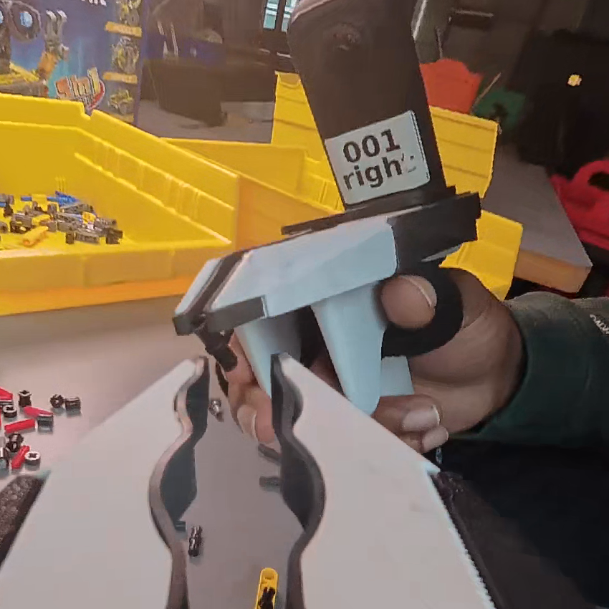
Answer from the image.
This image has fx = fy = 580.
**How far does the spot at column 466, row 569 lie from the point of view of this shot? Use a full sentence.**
The spot at column 466, row 569 sits 3.0 inches from the camera.

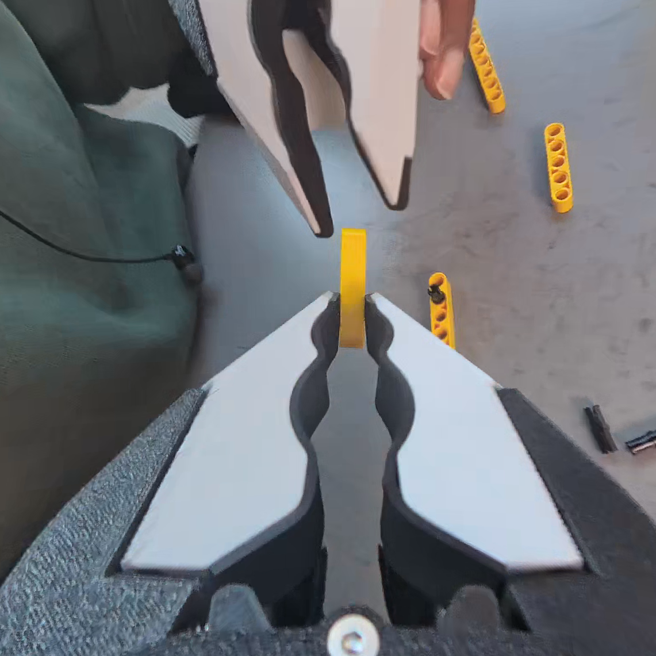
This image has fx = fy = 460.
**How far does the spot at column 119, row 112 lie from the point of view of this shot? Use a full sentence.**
The spot at column 119, row 112 sits 16.3 inches from the camera.

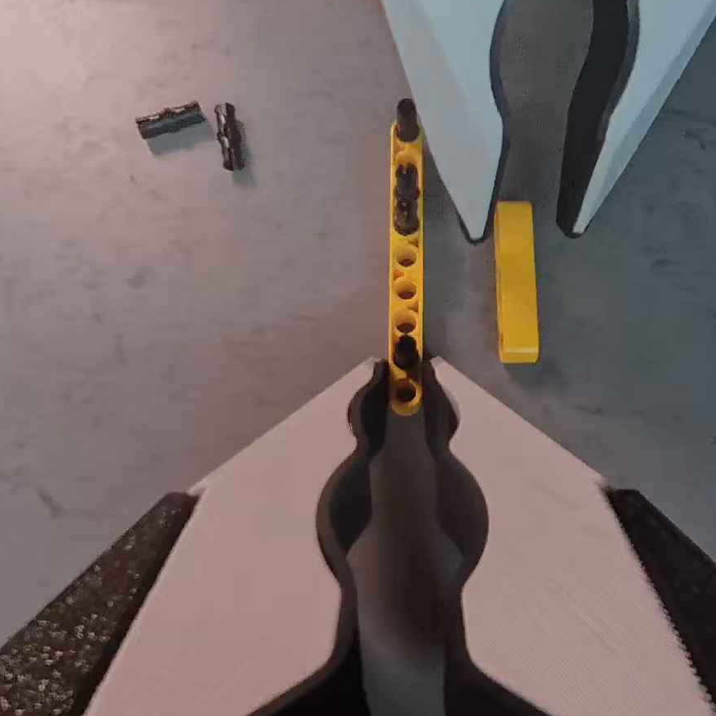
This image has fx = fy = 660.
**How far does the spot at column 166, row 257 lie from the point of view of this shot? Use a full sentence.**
The spot at column 166, row 257 sits 6.7 inches from the camera.

